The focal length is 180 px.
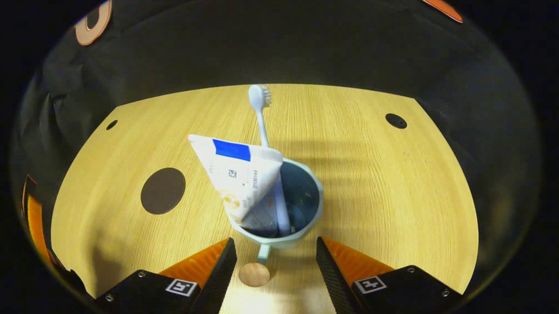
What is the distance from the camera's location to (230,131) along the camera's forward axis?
0.316m

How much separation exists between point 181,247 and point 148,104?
0.510 m

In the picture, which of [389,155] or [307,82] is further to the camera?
[307,82]

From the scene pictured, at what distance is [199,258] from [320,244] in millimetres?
95

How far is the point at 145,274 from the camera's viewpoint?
55mm

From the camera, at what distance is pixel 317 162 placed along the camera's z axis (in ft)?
0.856

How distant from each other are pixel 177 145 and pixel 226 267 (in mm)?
280

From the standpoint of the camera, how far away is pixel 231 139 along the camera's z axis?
0.993ft

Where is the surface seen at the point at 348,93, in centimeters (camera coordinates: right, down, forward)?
(16.9, -17.8, 39.1)

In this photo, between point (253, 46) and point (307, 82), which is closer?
point (253, 46)

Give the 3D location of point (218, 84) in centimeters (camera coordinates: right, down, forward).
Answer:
(-16.1, -22.5, 43.0)

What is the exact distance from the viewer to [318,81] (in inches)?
15.77

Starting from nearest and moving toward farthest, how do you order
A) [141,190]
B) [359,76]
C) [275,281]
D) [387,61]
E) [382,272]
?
[382,272] → [275,281] → [141,190] → [387,61] → [359,76]

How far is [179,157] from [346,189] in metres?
0.276

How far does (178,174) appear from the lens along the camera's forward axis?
10.10 inches

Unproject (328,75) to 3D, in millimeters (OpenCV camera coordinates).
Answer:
(118, -221, 377)

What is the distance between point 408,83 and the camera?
0.333 metres

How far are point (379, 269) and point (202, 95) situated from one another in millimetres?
505

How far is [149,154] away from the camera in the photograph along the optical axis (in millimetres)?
292

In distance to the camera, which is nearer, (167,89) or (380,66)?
(380,66)

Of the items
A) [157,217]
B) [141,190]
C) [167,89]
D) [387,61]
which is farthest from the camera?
[167,89]

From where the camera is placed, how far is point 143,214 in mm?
208

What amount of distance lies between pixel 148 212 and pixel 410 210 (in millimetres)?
389
